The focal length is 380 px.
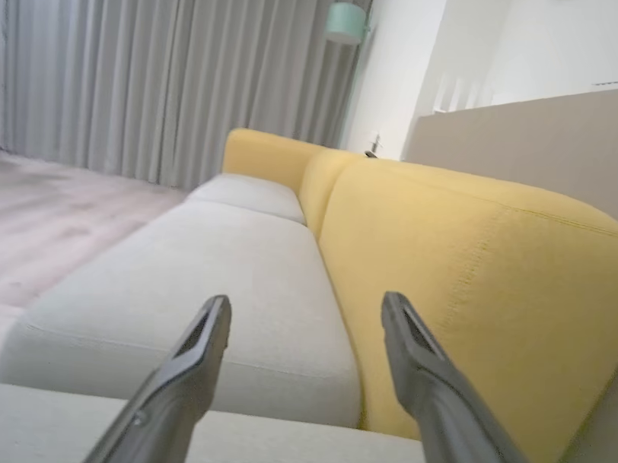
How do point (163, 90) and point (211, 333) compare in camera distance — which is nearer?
point (211, 333)

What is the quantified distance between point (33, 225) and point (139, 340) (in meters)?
1.678

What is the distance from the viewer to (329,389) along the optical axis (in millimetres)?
567

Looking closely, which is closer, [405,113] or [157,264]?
[157,264]

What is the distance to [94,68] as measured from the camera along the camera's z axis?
3303 mm

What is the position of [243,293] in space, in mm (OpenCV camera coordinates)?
(-126, 119, 703)

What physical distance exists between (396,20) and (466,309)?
241.3 cm

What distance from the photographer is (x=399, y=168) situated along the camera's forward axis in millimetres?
958

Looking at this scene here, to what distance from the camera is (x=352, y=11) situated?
287.9 centimetres

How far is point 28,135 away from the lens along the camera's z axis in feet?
10.970

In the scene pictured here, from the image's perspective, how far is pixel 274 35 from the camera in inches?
133.44

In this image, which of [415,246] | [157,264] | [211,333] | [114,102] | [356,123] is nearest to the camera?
[211,333]

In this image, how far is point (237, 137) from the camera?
9.529 feet

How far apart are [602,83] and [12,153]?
416.6 centimetres

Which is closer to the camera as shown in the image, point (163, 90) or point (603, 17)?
point (603, 17)

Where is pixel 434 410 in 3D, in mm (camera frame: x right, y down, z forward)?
(25, 35, 71)

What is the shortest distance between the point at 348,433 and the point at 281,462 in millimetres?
115

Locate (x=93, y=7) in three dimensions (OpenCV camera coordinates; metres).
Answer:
(-1.780, -1.842, 3.210)

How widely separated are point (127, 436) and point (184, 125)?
3.711m

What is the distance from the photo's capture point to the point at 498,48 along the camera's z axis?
1.677 metres

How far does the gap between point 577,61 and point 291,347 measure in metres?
1.249

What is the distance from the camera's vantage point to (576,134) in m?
0.769

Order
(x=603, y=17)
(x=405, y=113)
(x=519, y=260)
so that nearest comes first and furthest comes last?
(x=519, y=260) → (x=603, y=17) → (x=405, y=113)
